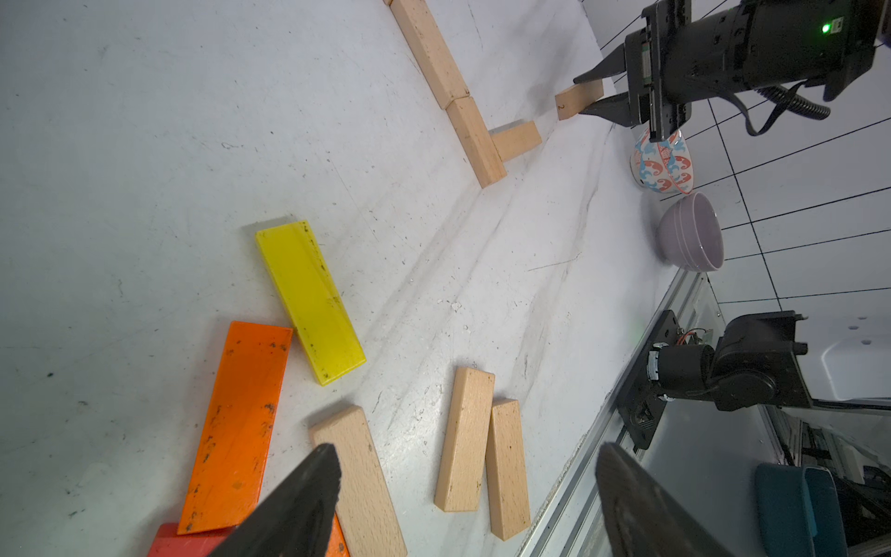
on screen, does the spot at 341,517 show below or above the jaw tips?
Below
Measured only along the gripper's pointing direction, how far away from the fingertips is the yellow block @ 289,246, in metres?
0.106 m
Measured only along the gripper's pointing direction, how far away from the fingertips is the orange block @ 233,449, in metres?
0.038 m
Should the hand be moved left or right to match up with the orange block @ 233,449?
Left
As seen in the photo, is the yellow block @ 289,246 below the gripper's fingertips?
No
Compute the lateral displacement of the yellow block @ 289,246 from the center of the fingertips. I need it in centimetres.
9.8 cm left
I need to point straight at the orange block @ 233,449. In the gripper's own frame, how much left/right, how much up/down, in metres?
0.110 m left; 0.048 m down
